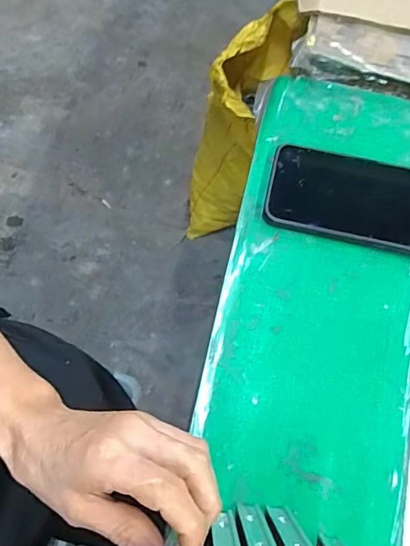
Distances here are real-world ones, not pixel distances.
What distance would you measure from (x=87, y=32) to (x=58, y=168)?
1.553 ft

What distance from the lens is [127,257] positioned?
1.097 metres

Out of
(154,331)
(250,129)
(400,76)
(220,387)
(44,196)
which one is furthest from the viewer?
(44,196)

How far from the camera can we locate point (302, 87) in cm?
44.1

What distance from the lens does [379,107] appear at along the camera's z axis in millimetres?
439

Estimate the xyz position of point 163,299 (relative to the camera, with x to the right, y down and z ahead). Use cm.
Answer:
(-9.3, 5.9, 106.0)

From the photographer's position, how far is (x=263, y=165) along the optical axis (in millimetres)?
405

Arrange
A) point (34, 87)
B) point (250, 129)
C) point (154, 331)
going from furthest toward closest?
1. point (34, 87)
2. point (154, 331)
3. point (250, 129)

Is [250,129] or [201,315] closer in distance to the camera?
[250,129]

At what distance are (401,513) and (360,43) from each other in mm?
414

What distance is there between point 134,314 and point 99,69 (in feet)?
2.367

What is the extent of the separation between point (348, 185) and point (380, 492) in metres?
0.232

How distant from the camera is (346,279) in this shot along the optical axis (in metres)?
0.371

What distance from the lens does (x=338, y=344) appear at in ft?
1.160

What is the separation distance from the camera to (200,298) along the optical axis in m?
1.066

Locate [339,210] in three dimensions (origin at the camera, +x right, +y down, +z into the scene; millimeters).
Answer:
(108, -50, 381)

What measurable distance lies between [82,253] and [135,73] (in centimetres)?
56.4

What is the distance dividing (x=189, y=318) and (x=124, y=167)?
43.5cm

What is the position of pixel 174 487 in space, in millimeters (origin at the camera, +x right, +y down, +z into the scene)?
(-14, 103, 228)

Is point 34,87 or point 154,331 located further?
point 34,87

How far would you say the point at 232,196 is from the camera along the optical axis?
3.301 ft

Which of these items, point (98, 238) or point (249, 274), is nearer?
point (249, 274)

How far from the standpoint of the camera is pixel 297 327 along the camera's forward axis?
358 millimetres
